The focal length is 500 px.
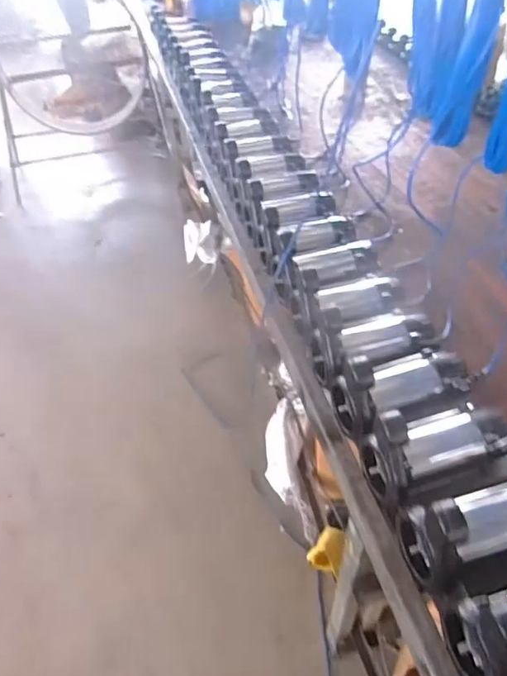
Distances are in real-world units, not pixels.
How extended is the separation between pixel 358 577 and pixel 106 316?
1.927 meters

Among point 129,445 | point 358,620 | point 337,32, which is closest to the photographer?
point 358,620

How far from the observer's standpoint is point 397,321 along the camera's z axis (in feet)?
2.990

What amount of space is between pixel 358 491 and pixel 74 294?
7.062 ft

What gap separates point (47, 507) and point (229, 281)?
1.164 meters

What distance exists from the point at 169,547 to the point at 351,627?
2.207 feet

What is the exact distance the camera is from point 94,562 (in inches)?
60.27

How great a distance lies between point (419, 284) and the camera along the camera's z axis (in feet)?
3.703

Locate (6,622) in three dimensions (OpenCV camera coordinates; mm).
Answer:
(-705, 817, 1405)

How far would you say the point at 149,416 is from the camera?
1860 mm

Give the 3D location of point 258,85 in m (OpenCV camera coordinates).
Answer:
(0.024, -0.935, 1.948)

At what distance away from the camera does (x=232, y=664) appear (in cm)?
124.6

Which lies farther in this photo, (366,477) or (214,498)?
(214,498)

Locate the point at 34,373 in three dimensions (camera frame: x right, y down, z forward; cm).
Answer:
(-94.3, 16.4, 221.3)

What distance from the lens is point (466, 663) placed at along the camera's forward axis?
578mm

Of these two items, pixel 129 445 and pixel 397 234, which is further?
pixel 129 445

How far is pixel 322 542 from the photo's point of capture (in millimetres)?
1201

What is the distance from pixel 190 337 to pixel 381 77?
1.255 m

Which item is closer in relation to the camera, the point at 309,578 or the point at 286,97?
the point at 309,578

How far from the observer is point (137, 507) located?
1.629 metres

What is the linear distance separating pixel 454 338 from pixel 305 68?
1.514 m

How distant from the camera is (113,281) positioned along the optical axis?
8.630ft

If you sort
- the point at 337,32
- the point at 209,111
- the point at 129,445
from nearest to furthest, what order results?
1. the point at 337,32
2. the point at 209,111
3. the point at 129,445
